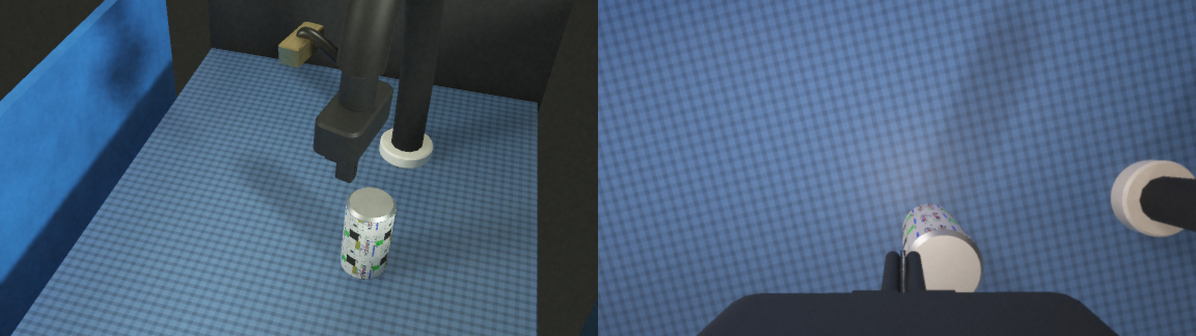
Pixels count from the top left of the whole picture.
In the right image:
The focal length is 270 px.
distance gripper fingertips→the can? Use a full sentence.
The straight-line distance between the gripper tips and the can is 2.7 inches.

